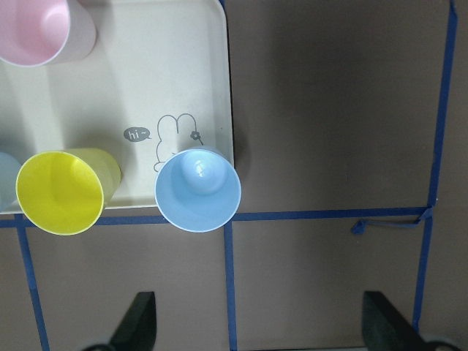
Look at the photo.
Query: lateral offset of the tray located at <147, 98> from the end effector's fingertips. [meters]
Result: 0.108 meters to the left
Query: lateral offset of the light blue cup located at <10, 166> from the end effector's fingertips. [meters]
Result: 0.249 meters to the left
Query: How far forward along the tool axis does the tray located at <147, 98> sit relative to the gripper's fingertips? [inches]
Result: 8.4 inches
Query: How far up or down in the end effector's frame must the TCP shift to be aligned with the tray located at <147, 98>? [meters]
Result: 0.117 meters up
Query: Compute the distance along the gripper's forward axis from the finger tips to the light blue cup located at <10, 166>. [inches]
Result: 7.8 inches
